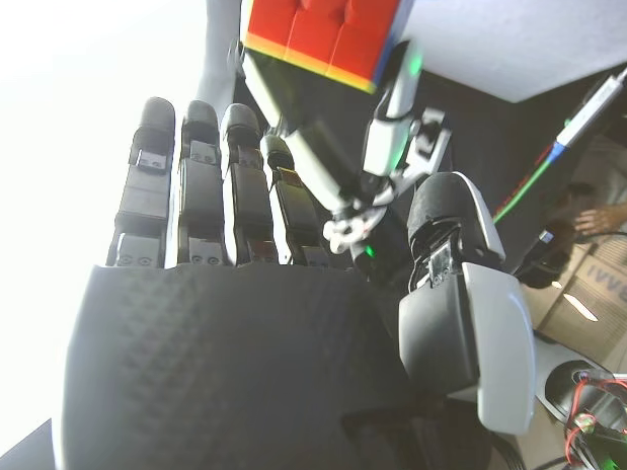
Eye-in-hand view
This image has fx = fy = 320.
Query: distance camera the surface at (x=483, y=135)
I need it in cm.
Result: 96.4 centimeters
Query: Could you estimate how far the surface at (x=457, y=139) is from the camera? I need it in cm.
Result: 96.5 centimeters
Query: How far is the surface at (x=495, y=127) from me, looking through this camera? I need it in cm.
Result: 95.7 centimeters
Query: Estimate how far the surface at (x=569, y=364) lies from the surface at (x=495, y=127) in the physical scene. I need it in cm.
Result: 73.7 centimeters
